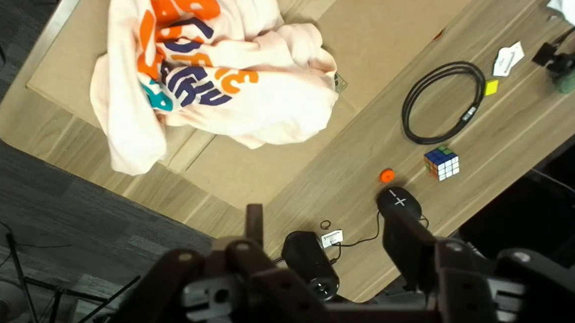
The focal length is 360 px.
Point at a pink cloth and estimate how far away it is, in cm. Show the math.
Position in the image: (221, 71)
Opposite edges: (90, 85), (334, 85)
Span in the image = 334 - 90 = 244 px
Real span ≈ 27.7 cm
Depth = focal length * real span / span in the image = 360 * 27.7 / 244 = 40.9 cm
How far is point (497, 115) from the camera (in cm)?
97.6
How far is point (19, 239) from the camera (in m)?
1.689
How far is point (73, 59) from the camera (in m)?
0.392
